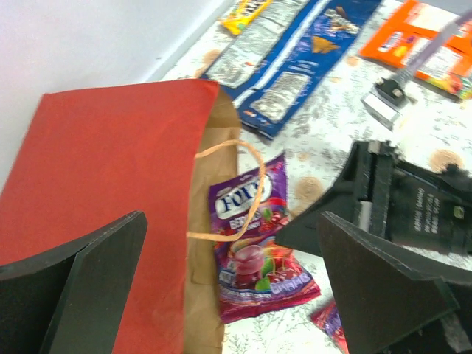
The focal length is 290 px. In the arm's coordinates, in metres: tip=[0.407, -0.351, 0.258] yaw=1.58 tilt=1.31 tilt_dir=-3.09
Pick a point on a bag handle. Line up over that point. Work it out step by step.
Bag handle: at (262, 177)
Where the gripper would land: (259, 263)
Error right in the image ≈ 0.009 m
Error up in the image ≈ 0.088 m
Image right, in the arm's axes = (cos(yaw), sin(yaw)) = (cos(1.58), sin(1.58)) = (-0.009, 1.000)
Image up, in the arm's axes = (-sin(yaw), cos(yaw)) = (-1.000, -0.009)
Move = error right × image right + error up × image up = 0.009 × (-0.009, 1.000) + 0.088 × (-1.000, -0.009) = (-0.088, 0.008) m
New position = tip + move = (0.407, -0.351) + (-0.088, 0.008) = (0.319, -0.343) m
Distance to move = √((-0.088)² + 0.008²) = 0.088 m
Lined up before moving (within 0.02 m)? 0.088 ≥ 0.02, so no
